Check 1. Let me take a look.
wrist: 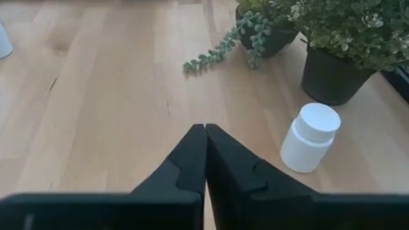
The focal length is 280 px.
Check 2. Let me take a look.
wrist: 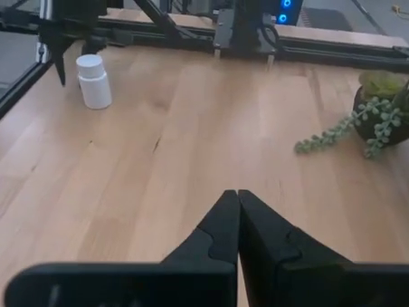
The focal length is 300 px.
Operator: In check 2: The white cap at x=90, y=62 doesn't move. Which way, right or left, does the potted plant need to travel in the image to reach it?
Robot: Left.
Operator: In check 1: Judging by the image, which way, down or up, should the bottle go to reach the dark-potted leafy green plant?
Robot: Up.
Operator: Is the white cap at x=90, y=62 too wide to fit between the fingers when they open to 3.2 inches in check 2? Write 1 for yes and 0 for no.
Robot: 0
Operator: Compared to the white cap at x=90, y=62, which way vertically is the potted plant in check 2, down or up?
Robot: Down.
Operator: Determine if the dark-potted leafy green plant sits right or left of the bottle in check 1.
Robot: Right.
